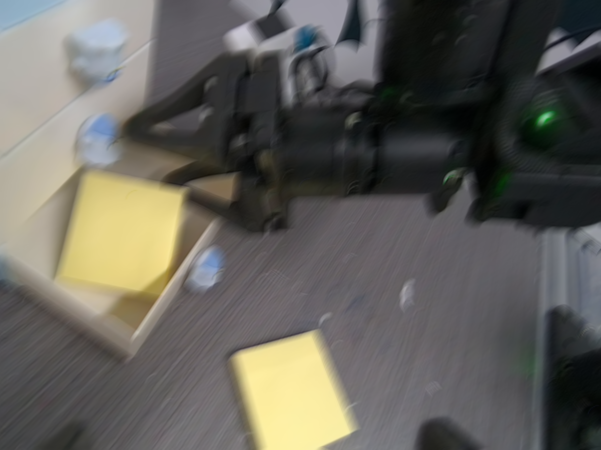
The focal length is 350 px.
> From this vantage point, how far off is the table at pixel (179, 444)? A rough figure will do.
21 cm
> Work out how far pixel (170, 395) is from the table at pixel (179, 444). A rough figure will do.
3 cm
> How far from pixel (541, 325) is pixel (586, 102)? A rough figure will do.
36 cm
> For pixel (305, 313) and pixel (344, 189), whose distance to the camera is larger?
Pixel (305, 313)
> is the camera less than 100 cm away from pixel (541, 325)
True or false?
True
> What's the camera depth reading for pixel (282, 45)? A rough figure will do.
24 cm
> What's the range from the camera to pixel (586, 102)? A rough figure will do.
19 cm
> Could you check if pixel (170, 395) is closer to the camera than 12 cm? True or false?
False
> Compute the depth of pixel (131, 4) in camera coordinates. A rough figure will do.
21 cm
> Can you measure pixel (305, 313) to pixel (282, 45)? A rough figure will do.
21 cm
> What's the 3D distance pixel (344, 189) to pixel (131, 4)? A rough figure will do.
17 cm
